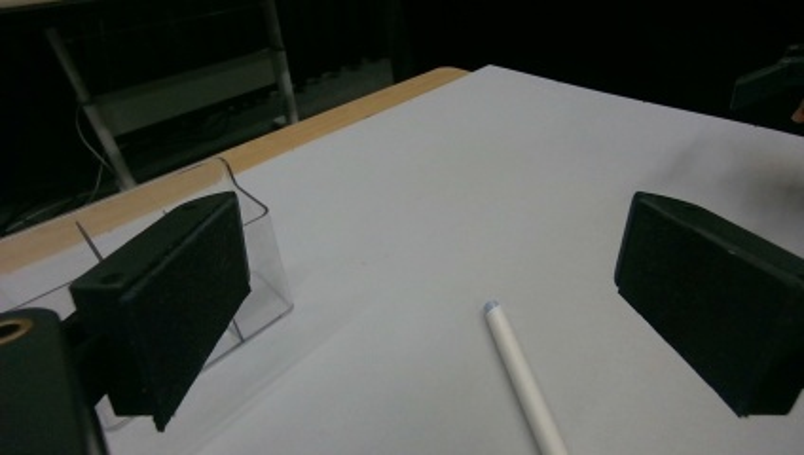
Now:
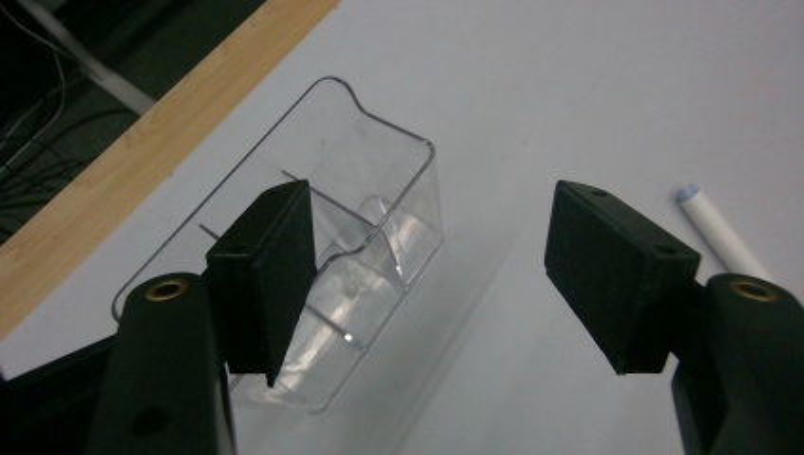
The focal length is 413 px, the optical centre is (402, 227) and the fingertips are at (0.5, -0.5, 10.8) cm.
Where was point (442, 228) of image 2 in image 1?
[292, 302]
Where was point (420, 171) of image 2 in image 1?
[253, 220]
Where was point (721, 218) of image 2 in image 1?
[508, 327]
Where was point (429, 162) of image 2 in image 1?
[261, 216]
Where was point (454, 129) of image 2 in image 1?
[334, 240]
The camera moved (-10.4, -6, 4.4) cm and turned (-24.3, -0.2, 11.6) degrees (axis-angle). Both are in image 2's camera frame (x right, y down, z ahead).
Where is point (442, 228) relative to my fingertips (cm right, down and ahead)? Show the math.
Same point in image 1: (292, 302)
Lens distortion: small
Corrected for the turn = (292, 302) rotated by (24.3, 0.2, -11.6) degrees = (293, 146)
Shift in x = 293 − 442 = -149 px
Pixels from centre = 293 − 402 = -109 px
Depth = (focal length × move right − pixels from centre × move ahead) ÷ shift = (413 × (-10.4) − (-109) × 4.4) ÷ (-149) = (-4295.2 − (-479.6)) ÷ (-149) = -3815.6 ÷ (-149) = 25.6 cm
Right of the camera = (x − centre x) × depth ÷ focal length = (442 − 402) × 25.6 ÷ 413 = 2.5 cm
Down from the camera = (y − centre y) × depth ÷ focal length = (228 − 227) × 25.6 ÷ 413 = 0.1 cm
Offset = (right, down, depth) − fingertips = (2.5, 0.1, 25.6) − (0.5, -0.5, 10.8) = (2.0, 0.6, 14.8) cm
Would the fingertips close on that exact spot? no
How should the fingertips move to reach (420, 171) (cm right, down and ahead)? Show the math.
Same point in image 1: (253, 220)
Lens distortion: small
Corrected for the turn = (253, 220) rotated by (24.3, 0.2, -11.6) degrees = (225, 68)
Shift in x = 225 − 420 = -195 px
Pixels from centre = 225 − 402 = -177 px
Depth = (focal length × move right − pixels from centre × move ahead) ÷ shift = (413 × (-10.4) − (-177) × 4.4) ÷ (-195) = (-4295.2 − (-778.8)) ÷ (-195) = -3516.4 ÷ (-195) = 18.0 cm
Right of the camera = (x − centre x) × depth ÷ focal length = (420 − 402) × 18.0 ÷ 413 = 0.8 cm
Down from the camera = (y − centre y) × depth ÷ focal length = (171 − 227) × 18.0 ÷ 413 = -2.4 cm
Offset = (right, down, depth) − fingertips = (0.8, -2.4, 18.0) − (0.5, -0.5, 10.8) = (0.3, -1.9, 7.2) cm
Would the fingertips close on that exact spot? no
